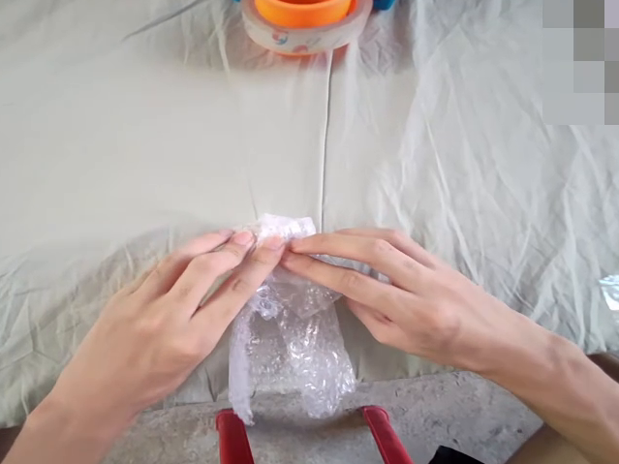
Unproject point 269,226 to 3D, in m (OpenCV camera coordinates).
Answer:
(-0.027, -0.004, 0.193)

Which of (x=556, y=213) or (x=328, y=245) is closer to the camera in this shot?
(x=328, y=245)

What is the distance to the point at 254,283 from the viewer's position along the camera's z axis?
165 millimetres

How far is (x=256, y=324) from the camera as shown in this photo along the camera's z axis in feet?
0.72

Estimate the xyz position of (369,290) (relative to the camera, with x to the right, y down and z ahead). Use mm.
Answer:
(30, 42, 168)

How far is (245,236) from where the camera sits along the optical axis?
7.44 inches

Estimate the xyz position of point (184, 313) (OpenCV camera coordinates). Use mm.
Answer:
(-64, 55, 142)

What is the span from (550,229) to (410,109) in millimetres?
173

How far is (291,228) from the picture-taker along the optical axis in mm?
196

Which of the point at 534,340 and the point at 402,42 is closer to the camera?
the point at 534,340

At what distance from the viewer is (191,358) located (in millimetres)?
139

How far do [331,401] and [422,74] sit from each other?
345 millimetres

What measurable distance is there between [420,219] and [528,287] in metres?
0.11

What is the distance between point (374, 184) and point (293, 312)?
0.15m

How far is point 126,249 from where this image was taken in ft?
0.71

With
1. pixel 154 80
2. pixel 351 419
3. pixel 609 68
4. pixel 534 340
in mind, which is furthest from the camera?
pixel 351 419

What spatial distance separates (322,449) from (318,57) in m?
0.93

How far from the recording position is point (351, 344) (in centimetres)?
23.8

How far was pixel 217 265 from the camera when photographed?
0.500ft

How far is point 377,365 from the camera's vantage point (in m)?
0.23

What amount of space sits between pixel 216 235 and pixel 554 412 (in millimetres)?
242

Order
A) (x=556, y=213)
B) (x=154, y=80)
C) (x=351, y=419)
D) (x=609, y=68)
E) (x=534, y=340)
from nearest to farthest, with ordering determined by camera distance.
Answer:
(x=534, y=340) < (x=154, y=80) < (x=556, y=213) < (x=609, y=68) < (x=351, y=419)
